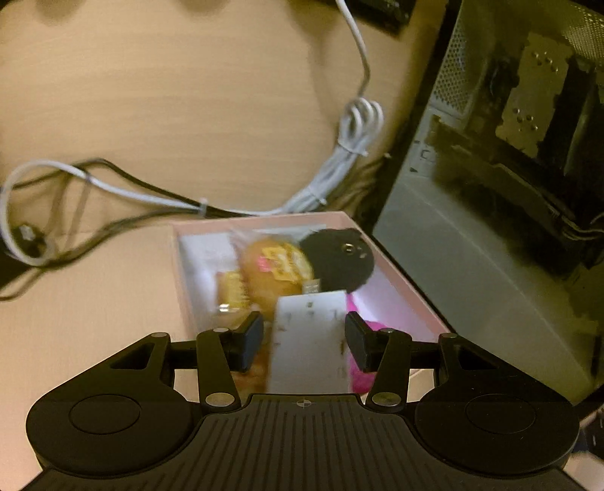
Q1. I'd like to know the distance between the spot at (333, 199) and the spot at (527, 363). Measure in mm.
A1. About 316 mm apart.

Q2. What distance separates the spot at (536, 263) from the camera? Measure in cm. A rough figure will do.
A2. Somewhere near 22 cm.

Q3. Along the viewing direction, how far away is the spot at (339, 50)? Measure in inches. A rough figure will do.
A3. Close to 11 in.

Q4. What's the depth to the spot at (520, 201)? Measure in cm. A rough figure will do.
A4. I'd estimate 23 cm.

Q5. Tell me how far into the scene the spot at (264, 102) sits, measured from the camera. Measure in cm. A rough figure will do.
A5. 29 cm or so.

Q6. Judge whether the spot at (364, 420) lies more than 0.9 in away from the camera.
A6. yes

